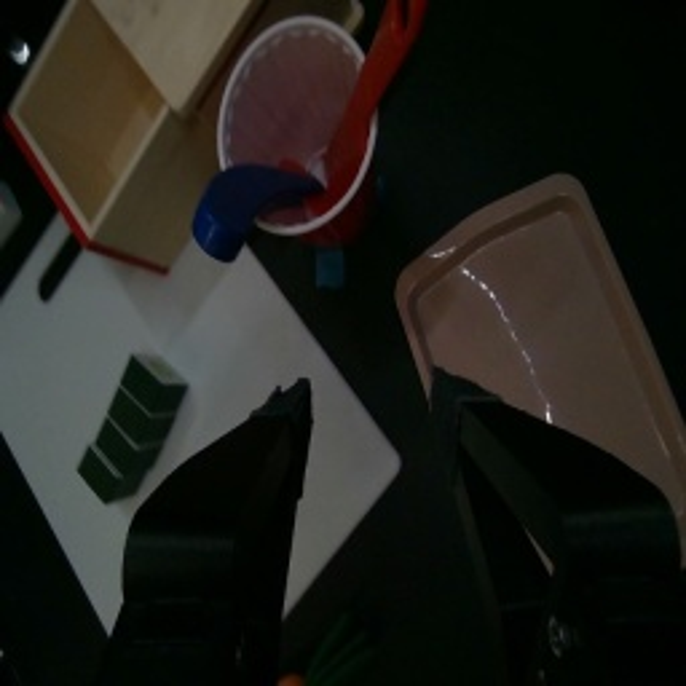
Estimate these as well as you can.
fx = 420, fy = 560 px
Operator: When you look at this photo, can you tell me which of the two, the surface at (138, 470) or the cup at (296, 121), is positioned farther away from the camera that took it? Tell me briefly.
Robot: The surface at (138, 470), I'd say.
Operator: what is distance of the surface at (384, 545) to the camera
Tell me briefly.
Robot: Looks like 32.9 centimeters.
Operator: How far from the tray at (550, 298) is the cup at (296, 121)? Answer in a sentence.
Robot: The distance is about 21.4 centimeters.
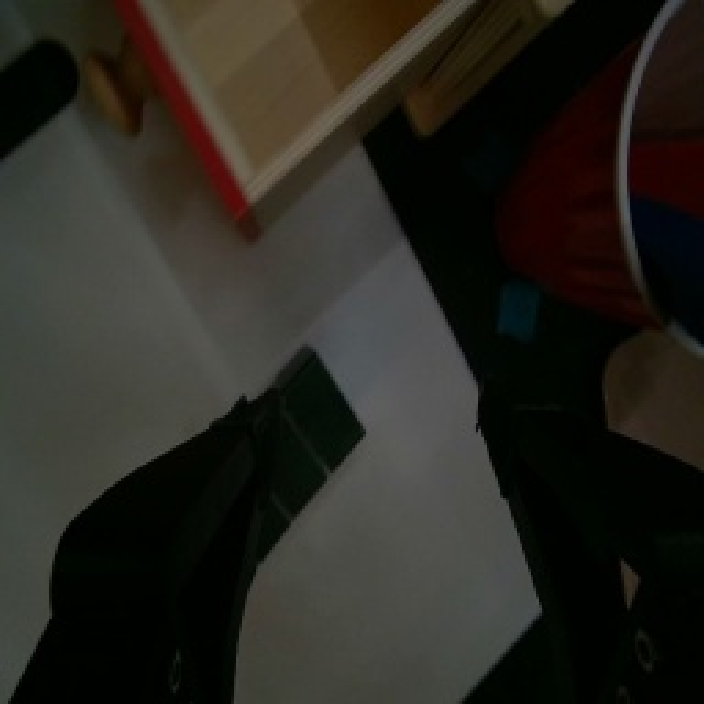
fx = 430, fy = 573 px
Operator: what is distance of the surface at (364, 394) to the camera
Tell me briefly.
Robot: Looks like 23.2 centimeters.
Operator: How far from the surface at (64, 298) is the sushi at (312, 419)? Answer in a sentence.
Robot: The distance is about 13.0 centimeters.
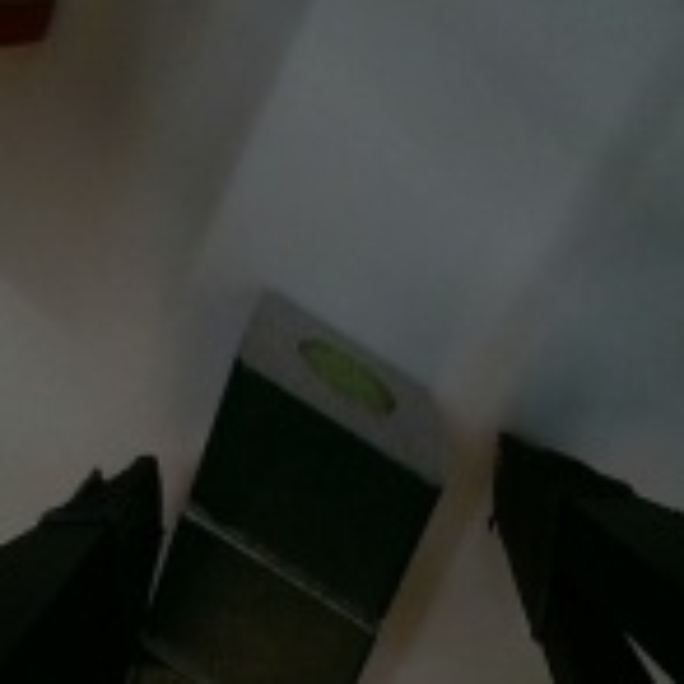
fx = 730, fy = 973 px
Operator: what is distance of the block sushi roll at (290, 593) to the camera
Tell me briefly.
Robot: Looks like 12.5 centimeters.
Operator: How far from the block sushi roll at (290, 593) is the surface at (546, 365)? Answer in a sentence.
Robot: The distance is about 6.5 centimeters.
